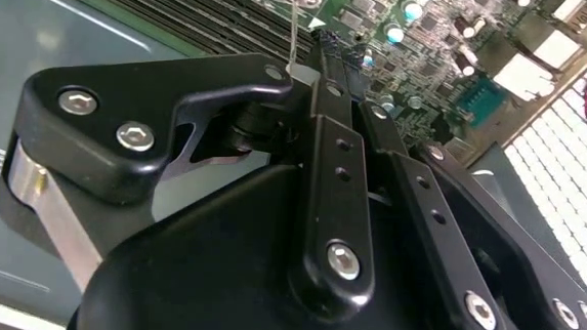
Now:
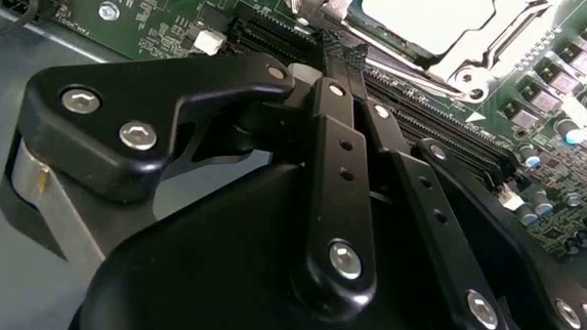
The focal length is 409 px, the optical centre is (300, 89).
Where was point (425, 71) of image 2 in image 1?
out of view
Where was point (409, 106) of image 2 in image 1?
[257, 11]
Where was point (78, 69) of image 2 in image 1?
on the gripper
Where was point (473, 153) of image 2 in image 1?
hidden
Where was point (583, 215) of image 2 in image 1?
[429, 120]
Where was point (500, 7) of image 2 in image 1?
out of view
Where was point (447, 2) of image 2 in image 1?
out of view
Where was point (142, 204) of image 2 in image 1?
on the gripper
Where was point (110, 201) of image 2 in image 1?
on the gripper
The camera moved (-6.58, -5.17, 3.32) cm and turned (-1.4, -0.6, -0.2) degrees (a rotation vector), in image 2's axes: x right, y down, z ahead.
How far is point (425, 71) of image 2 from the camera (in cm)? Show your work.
Same point in image 1: out of view, so can't triangulate
Depth ≈ 15.9 cm
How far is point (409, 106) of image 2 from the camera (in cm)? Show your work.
Same point in image 1: (257, 11)
Lens distortion: small
Corrected for the turn = (257, 11) rotated by (1.4, 0.6, 0.2) degrees = (261, 1)
Disparity in x = 261 - 409 = -148 px
Pixels from centre = 261 - 300 = -39 px
Depth = (focal length * move right - pixels from centre * move ahead) / disparity = (409 * (-6.58) - (-39) * 3.32) / (-148) = (-2691.22 - (-129.48)) / (-148) = -2561.74 / (-148) = 17.3 cm
